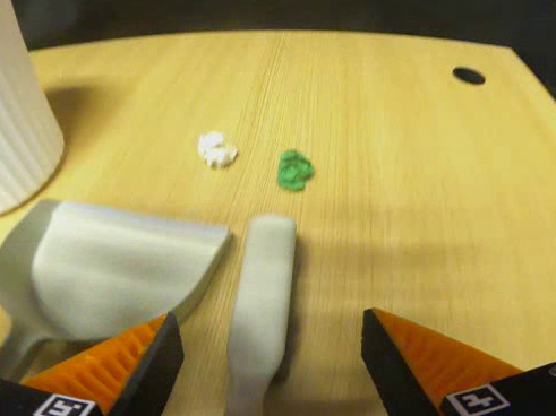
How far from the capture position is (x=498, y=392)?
0.07 metres

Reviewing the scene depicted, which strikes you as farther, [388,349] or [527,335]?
[527,335]

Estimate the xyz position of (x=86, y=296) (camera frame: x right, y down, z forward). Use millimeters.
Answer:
(-135, 74, 235)

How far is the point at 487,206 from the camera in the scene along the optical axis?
0.936 ft

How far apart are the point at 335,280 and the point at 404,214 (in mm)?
87

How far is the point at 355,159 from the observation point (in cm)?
32.8

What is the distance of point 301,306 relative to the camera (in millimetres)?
237

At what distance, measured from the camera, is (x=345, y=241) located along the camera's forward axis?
272 mm

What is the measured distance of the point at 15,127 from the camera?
262 millimetres

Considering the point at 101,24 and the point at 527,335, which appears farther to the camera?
the point at 101,24

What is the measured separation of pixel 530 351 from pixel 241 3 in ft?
2.05

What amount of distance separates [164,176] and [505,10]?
60.3 cm

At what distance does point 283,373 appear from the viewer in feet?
0.68

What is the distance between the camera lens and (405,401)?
0.312 ft

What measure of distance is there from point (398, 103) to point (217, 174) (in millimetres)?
220

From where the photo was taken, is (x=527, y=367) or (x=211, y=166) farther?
(x=211, y=166)

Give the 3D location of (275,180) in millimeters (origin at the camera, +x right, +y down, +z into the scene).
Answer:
(-1, -27, 317)

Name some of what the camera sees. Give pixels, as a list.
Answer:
- broom (257, 314)
